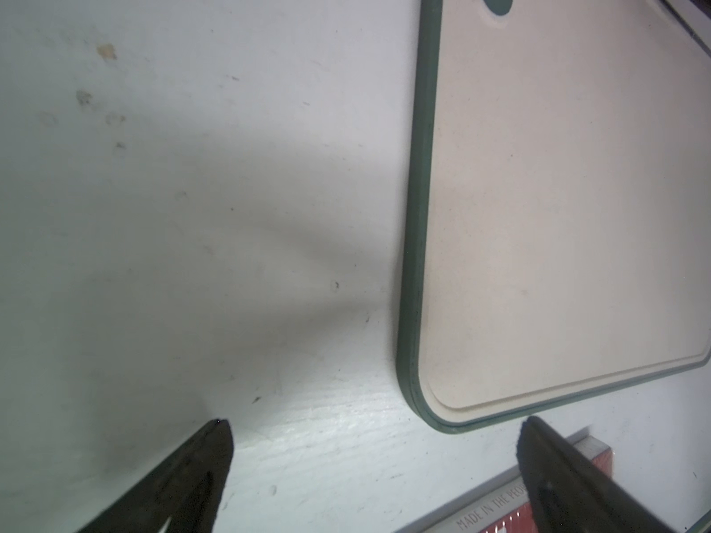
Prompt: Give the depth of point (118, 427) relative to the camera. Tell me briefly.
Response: It's roughly 0.098m from the lens.

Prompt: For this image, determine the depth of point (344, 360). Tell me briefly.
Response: Looks like 0.127m.

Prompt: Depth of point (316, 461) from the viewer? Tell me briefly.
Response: 0.125m.

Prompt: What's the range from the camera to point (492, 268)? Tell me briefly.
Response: 0.153m from the camera.

